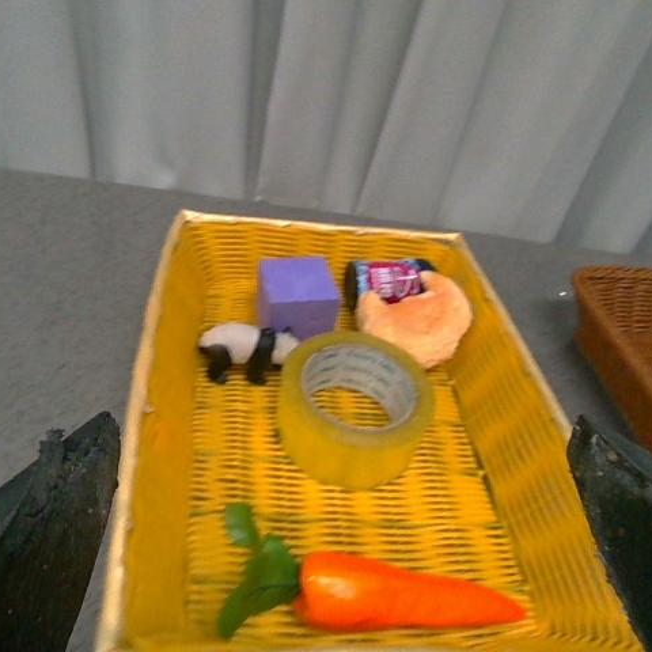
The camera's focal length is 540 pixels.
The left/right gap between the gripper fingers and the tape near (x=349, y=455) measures 2.9cm right.
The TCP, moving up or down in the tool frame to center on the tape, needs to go 17.6cm down.
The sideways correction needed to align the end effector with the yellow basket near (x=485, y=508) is 12.7cm right.
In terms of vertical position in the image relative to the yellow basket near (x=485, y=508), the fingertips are further up.
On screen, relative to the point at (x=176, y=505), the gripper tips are higher.
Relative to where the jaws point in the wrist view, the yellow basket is 22.7cm down.
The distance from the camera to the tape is 35.0cm.
